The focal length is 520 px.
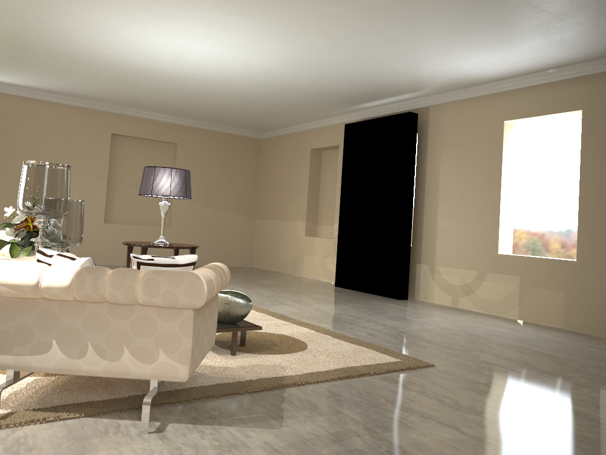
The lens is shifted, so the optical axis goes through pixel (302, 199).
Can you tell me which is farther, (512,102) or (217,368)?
(512,102)

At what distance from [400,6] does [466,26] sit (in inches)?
24.3

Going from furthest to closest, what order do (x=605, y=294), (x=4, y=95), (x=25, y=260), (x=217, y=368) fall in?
1. (x=4, y=95)
2. (x=605, y=294)
3. (x=217, y=368)
4. (x=25, y=260)

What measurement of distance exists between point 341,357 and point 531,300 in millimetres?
2682

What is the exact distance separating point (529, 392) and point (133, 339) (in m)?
1.93

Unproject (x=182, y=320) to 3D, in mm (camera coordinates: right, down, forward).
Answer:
(-436, 437, 1895)

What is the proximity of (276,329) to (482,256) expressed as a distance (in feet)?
8.69

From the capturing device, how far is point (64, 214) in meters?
2.82

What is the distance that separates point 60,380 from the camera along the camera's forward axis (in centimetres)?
227

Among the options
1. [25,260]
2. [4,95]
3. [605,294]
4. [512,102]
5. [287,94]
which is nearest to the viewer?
[25,260]

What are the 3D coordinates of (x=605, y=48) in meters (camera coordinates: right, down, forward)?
(2.47, -1.23, 4.28)

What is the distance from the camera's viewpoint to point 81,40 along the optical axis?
4.98 meters

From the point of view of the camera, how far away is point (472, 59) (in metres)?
4.77

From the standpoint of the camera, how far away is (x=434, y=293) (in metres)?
5.83

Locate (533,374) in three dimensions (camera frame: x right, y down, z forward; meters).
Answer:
(1.31, 0.99, 2.97)

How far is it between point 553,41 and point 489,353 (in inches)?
99.8

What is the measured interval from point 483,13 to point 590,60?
1460mm

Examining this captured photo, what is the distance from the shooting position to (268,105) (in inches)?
280

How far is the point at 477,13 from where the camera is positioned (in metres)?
3.80

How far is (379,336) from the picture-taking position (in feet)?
12.4

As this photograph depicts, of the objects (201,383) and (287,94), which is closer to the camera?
(201,383)

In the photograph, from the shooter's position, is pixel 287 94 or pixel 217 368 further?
pixel 287 94

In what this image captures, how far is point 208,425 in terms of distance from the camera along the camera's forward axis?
6.27 ft
